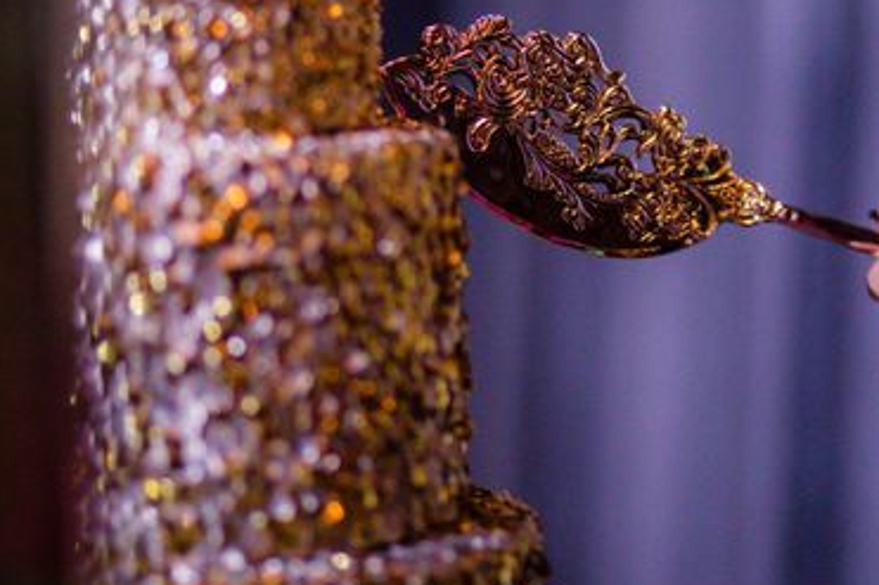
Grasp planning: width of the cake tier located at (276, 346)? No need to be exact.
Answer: Around 6 in across.
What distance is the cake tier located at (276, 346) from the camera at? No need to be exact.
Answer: Roughly 25 in.
